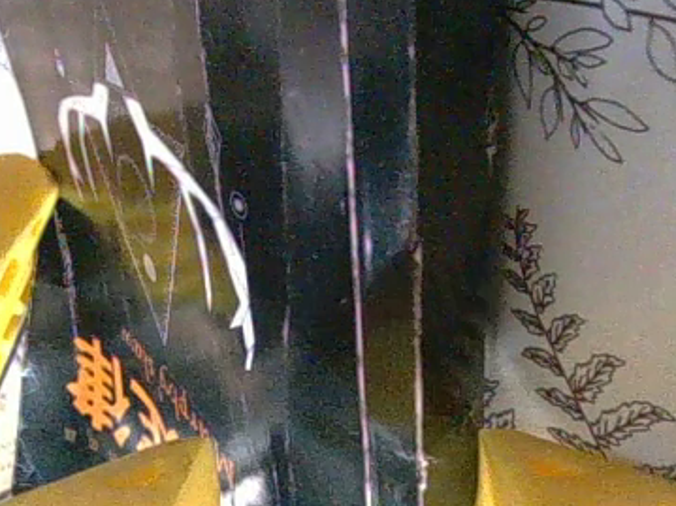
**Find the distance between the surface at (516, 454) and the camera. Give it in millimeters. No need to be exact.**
About 85 millimetres

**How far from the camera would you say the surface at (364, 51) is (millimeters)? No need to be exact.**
About 71 millimetres

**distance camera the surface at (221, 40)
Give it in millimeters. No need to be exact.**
About 92 millimetres

